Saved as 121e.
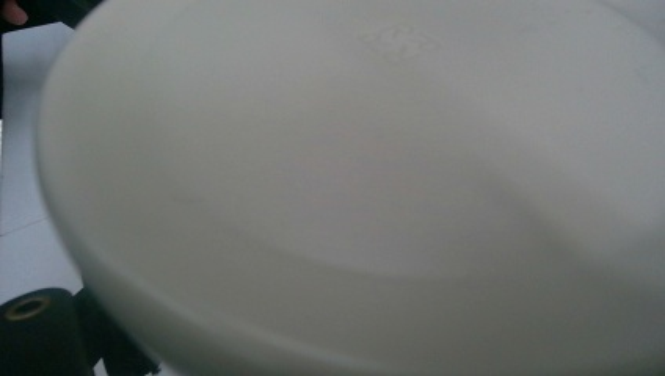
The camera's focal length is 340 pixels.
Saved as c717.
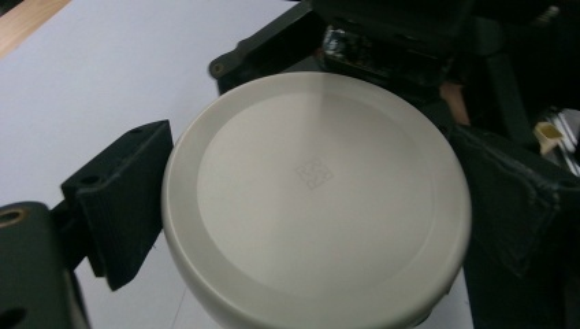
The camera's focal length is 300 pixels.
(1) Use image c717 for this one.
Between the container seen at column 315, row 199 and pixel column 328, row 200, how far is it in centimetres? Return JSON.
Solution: {"result_cm": 0.4}
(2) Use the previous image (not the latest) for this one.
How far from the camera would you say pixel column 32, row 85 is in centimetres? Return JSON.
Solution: {"result_cm": 27.5}
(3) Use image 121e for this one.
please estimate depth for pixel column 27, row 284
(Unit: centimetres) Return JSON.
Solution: {"result_cm": 18.2}
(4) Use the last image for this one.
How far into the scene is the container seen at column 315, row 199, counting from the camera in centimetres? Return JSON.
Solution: {"result_cm": 7.7}
